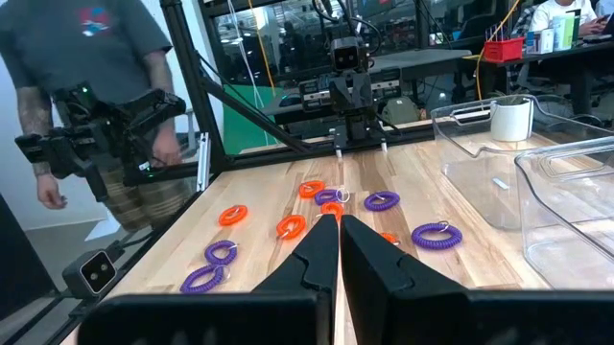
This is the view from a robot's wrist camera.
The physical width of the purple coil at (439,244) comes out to 5.9 cm.
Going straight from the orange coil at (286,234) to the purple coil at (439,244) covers 21.1 cm.
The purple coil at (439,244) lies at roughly 37.1 cm from the camera.
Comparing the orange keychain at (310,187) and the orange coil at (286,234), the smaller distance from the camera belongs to the orange coil.
